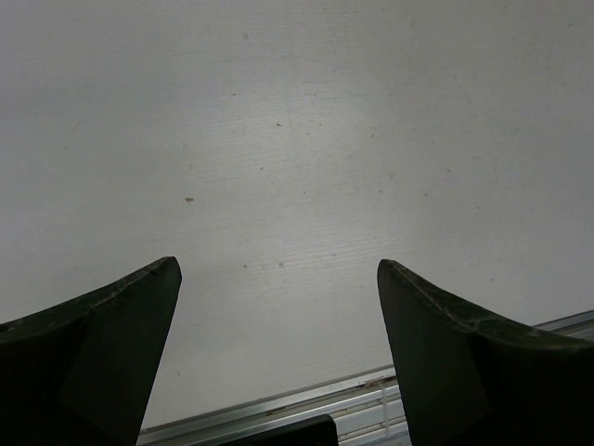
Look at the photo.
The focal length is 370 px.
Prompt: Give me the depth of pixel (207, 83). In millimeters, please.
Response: About 315 millimeters

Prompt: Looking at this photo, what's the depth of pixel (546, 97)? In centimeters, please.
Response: About 40.1 centimeters

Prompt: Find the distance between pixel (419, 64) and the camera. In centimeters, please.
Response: About 36.0 centimeters

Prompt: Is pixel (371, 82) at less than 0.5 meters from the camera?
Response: Yep

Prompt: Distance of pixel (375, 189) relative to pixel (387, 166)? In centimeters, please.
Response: About 2.6 centimeters

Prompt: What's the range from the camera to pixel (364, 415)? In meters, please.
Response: About 0.396 meters

